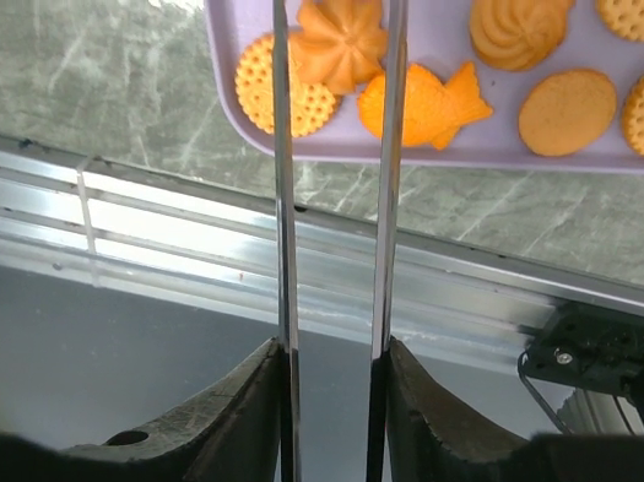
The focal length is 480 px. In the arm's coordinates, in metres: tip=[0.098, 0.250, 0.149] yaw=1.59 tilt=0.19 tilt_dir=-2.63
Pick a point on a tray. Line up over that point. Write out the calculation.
Tray: at (438, 37)
Going straight down, the gripper lands at: (366, 167)
Error right in the picture ≈ 0.030 m
Error up in the picture ≈ 0.059 m
Picture right, in the arm's axes = (cos(yaw), sin(yaw)) = (cos(1.59), sin(1.59)) = (-0.019, 1.000)
Picture up, in the arm's axes = (-sin(yaw), cos(yaw)) = (-1.000, -0.019)
Move = error right * picture right + error up * picture up = 0.030 * (-0.019, 1.000) + 0.059 * (-1.000, -0.019) = (-0.060, 0.029) m
Target = tip + move = (0.098, 0.250) + (-0.060, 0.029) = (0.038, 0.279) m
Length of the move = sqrt((-0.060)^2 + 0.029^2) = 0.067 m
Lined up to begin with (within 0.02 m)? 0.067 >= 0.02, so no
